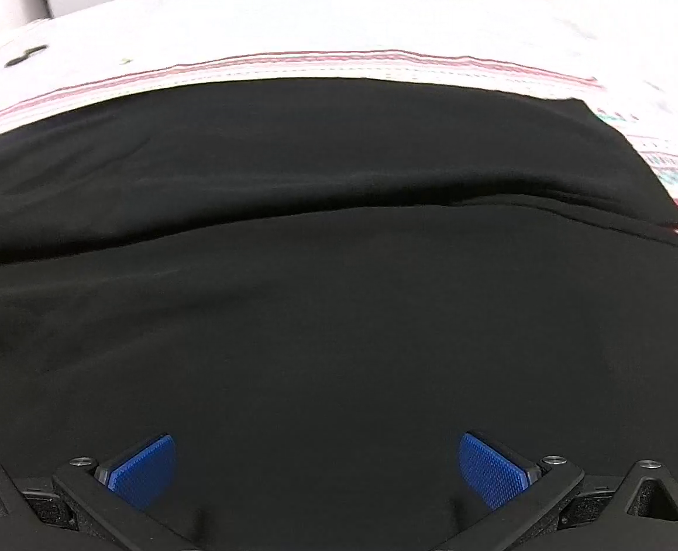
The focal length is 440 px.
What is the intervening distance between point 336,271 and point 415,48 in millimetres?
404

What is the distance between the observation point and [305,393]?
18.3cm

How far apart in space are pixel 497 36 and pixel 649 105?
0.26m

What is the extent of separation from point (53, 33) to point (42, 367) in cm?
119.5

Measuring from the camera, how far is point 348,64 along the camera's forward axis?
44.8 centimetres

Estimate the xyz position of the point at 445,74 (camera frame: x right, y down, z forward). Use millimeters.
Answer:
(117, -224, 433)

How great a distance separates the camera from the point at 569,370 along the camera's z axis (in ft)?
0.62

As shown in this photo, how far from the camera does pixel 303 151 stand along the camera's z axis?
1.031ft

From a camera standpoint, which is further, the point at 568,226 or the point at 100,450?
the point at 568,226

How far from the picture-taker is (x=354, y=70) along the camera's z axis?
1.422 feet

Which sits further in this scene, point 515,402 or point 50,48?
point 50,48

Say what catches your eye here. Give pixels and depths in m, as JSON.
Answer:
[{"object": "grey bedspread", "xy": [260, 13], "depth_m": 0.666}]

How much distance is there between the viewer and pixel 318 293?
0.22 m

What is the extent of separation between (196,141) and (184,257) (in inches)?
5.55

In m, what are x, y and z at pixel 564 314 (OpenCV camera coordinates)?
(0.122, 0.018, 0.212)

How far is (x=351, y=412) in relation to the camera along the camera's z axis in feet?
0.58

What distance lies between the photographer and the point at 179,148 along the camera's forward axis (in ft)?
1.07

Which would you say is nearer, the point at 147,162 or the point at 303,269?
the point at 303,269
